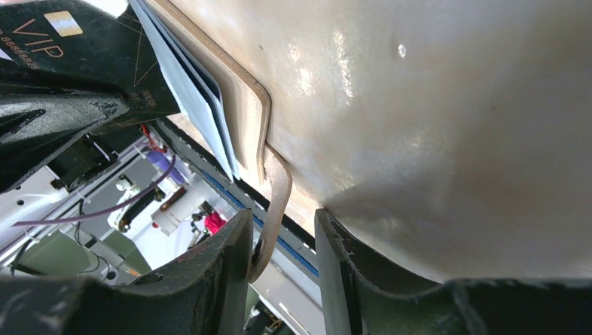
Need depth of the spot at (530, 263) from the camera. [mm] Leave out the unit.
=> 64
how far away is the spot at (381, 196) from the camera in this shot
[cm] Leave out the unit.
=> 9.3
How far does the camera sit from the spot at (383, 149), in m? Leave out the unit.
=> 0.074
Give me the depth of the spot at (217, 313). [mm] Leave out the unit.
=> 73
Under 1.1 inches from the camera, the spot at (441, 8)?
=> No.
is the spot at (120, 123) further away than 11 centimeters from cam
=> Yes.
